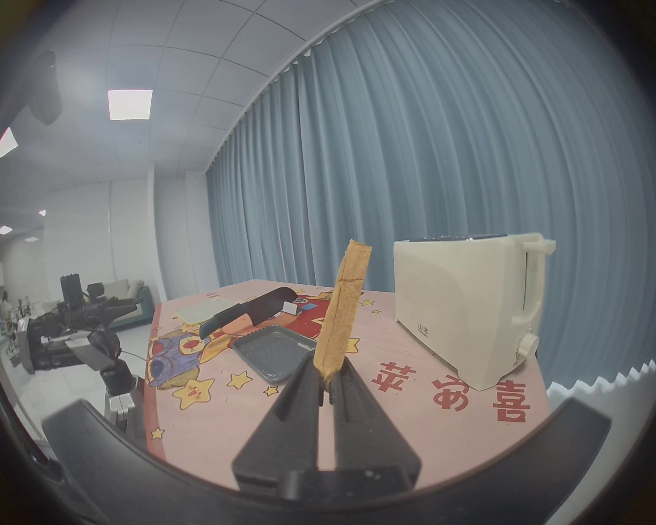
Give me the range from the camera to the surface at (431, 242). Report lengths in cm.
Approx. 20.8 centimeters
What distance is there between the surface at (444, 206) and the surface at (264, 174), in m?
Approx. 1.668 meters
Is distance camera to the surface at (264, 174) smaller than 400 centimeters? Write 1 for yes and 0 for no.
1
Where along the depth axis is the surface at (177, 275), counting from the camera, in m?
Approx. 2.927 meters
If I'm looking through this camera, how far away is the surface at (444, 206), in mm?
Approx. 765 millimeters
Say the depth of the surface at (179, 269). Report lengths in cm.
Approx. 295.5 centimeters
